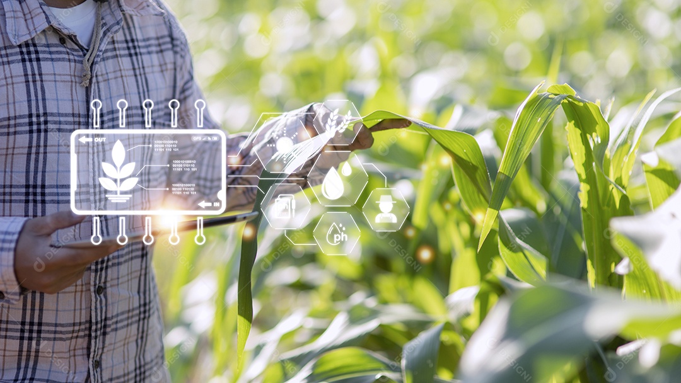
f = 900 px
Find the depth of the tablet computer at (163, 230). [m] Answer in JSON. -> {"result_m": 1.102}
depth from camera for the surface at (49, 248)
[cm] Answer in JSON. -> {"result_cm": 103.9}
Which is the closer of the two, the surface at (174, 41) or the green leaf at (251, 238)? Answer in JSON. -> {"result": "green leaf at (251, 238)"}
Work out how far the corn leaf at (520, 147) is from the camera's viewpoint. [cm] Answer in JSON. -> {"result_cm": 101.9}
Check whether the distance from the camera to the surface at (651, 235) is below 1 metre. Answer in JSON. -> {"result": true}
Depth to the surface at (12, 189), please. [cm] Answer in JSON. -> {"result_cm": 111.8}
